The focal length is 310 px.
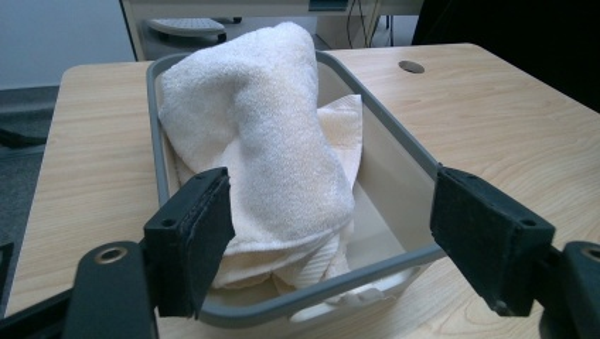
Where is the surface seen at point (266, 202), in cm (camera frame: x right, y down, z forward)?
(-2.0, 2.0, 18.7)

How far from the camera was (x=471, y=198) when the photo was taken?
0.080m

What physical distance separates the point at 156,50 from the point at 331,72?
1706 mm

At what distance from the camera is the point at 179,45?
177.5 cm

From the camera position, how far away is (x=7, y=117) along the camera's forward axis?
120.1cm

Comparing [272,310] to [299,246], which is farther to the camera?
[299,246]

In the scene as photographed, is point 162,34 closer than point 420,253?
No

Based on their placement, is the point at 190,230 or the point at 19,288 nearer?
the point at 190,230

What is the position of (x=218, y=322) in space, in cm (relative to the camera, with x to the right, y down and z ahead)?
(-3.8, 7.1, 14.1)

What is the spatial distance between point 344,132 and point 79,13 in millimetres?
1319

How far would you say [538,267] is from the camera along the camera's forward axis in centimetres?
6.6

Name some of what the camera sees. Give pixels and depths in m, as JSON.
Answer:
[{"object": "white towel", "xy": [270, 141], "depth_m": 0.189}]

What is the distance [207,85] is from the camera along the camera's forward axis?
0.681 feet

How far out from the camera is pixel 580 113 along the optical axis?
20.22 inches

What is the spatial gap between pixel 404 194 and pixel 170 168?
191 millimetres

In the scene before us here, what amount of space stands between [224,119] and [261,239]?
9.5 cm

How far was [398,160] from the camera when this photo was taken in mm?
266

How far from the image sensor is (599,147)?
1.457 ft
